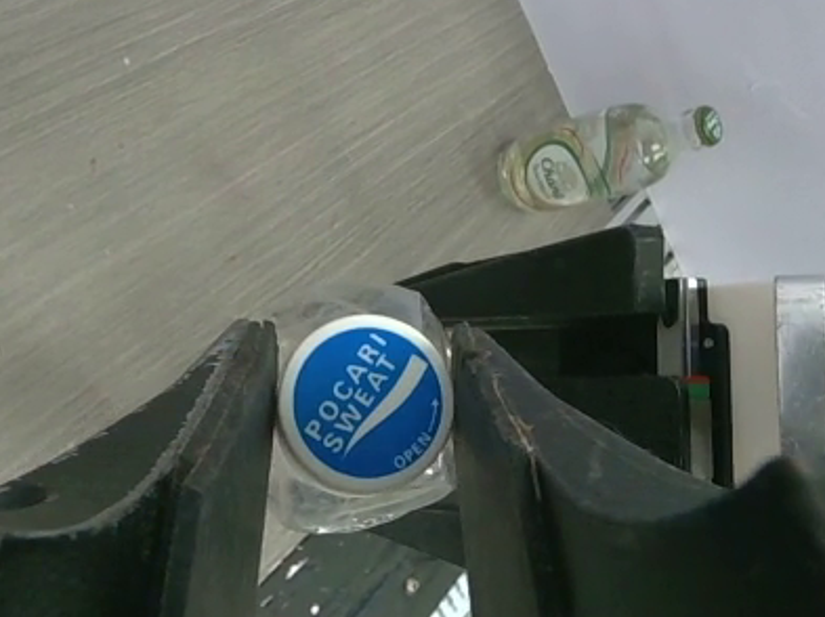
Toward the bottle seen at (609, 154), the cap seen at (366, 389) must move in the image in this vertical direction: up.
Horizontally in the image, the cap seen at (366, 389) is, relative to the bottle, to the left.
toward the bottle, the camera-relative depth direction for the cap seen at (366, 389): farther
